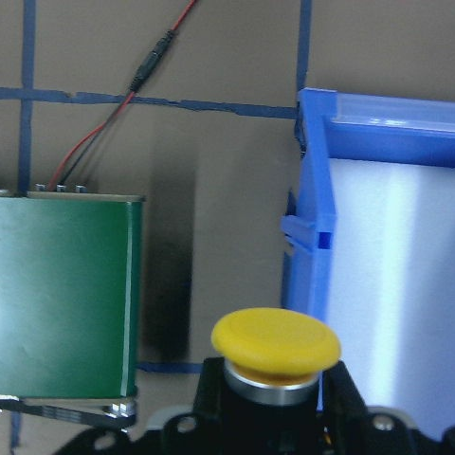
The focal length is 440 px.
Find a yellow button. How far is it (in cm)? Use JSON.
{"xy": [273, 345], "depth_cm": 13.8}
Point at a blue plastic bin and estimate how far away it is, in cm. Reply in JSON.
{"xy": [349, 127], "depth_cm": 33.2}
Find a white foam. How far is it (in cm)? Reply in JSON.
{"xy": [414, 244], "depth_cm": 38.2}
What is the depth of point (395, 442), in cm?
10.4
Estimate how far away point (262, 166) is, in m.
0.398
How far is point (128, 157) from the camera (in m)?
0.390
